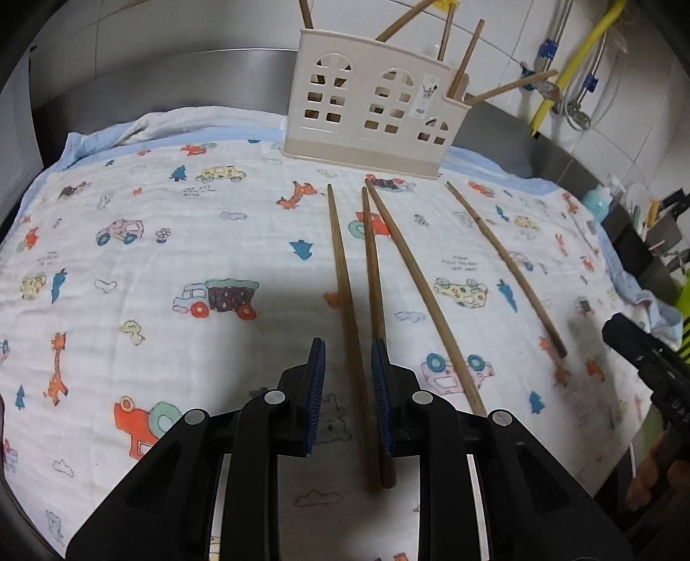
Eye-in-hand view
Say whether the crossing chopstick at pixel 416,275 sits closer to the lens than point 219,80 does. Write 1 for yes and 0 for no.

1

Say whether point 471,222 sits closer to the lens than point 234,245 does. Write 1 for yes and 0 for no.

0

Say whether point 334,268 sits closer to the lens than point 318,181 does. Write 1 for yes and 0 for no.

1

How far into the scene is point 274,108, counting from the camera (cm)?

Close to 29.6cm.

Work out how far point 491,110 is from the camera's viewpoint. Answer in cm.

Around 34.0cm.

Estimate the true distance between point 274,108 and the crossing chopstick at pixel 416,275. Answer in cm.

That's roughly 29.1cm.

